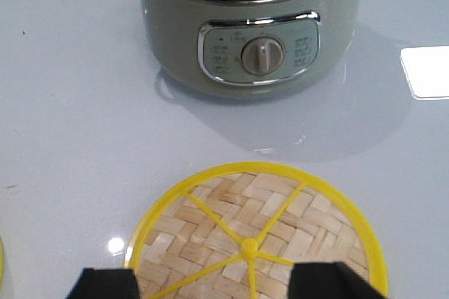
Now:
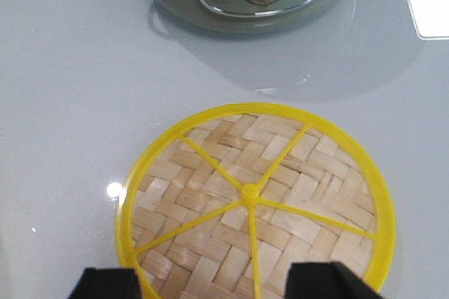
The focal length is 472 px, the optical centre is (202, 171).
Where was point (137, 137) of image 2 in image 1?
[144, 193]
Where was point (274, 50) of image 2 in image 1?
[271, 114]
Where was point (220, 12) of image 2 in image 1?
[222, 80]
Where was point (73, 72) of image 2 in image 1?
[85, 133]
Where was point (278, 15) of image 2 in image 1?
[274, 84]
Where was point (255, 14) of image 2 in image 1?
[253, 83]
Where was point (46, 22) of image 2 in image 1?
[61, 88]
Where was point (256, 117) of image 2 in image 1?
[255, 176]
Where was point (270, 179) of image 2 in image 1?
[268, 234]
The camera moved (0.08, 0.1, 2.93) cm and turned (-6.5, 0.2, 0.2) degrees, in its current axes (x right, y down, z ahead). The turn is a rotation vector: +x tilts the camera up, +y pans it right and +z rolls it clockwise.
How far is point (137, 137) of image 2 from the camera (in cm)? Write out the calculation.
In image 1: (144, 193)
Lens distortion: small
With the camera's turn undone = (144, 193) rotated by (6.5, -0.2, -0.2) degrees = (142, 140)
Disparity in x = 142 - 137 = 5 px, too small to triangulate
Depth by eye ~ 45.0 cm
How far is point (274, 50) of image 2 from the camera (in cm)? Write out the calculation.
In image 1: (271, 114)
Lens distortion: small
With the camera's turn undone = (271, 114) rotated by (6.5, -0.2, -0.2) degrees = (270, 58)
Disparity in y = 58 - 50 = 8 px, too small to triangulate
Depth by eye ~ 49.3 cm
